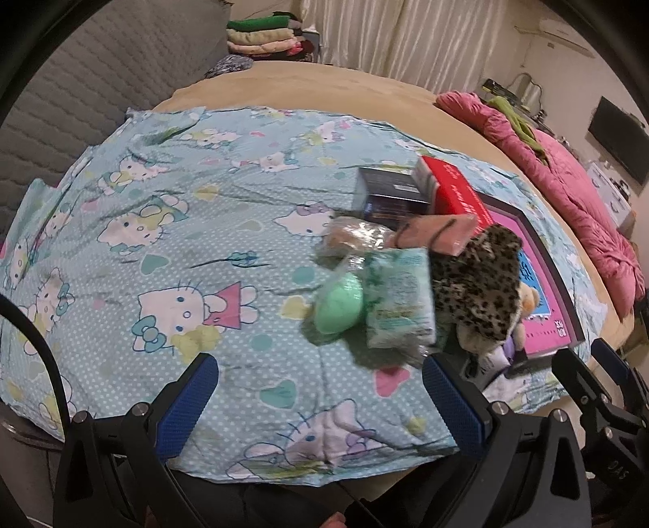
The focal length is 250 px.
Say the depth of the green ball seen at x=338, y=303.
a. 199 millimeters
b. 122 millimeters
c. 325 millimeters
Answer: a
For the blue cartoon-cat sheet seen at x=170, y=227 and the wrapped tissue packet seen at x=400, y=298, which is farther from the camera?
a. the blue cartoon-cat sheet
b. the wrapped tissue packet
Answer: a
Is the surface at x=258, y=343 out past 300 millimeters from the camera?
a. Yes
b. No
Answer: b
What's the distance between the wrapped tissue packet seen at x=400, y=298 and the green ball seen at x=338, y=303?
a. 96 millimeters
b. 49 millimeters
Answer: b
